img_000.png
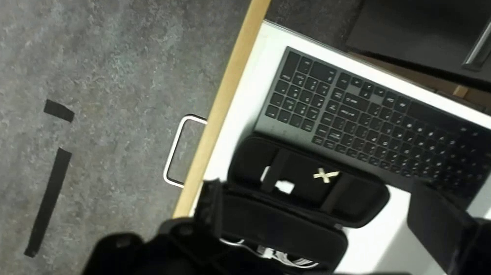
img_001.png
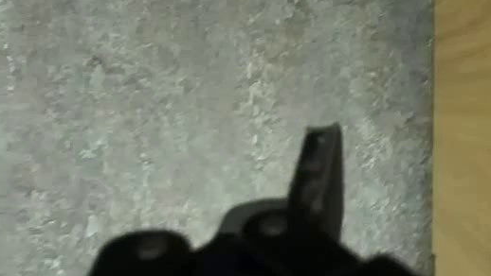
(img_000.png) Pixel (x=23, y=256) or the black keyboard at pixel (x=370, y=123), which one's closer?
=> The black keyboard at pixel (x=370, y=123)
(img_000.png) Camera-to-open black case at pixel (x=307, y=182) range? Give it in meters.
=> 0.541 m
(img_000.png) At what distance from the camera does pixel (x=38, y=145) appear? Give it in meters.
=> 1.289 m
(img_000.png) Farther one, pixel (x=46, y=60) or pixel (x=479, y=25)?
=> Pixel (x=46, y=60)
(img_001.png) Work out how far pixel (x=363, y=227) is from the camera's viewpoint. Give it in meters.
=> 0.877 m
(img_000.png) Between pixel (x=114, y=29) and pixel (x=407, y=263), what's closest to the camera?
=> Pixel (x=407, y=263)
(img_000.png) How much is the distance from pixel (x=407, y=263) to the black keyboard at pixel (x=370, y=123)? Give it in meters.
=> 0.247 m
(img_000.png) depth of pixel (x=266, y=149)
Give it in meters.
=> 0.516 m
